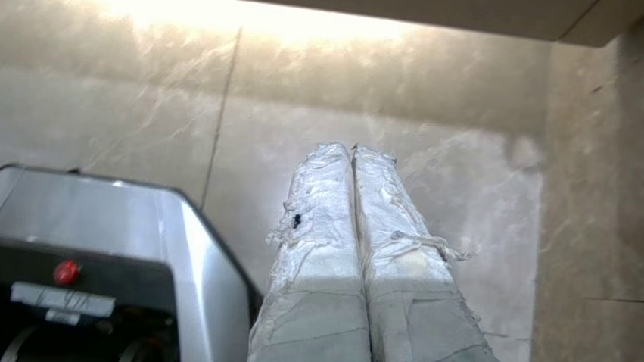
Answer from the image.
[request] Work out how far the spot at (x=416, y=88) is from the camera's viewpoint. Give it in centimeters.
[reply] about 84.7 cm
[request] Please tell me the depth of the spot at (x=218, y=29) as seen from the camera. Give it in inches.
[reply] about 34.1 in
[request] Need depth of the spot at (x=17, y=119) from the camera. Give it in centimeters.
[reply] about 82.3 cm
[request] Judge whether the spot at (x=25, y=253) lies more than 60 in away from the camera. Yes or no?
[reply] no
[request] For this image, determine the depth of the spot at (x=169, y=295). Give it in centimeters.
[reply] about 58.1 cm
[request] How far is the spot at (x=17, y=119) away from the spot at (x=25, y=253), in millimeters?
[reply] about 345 mm
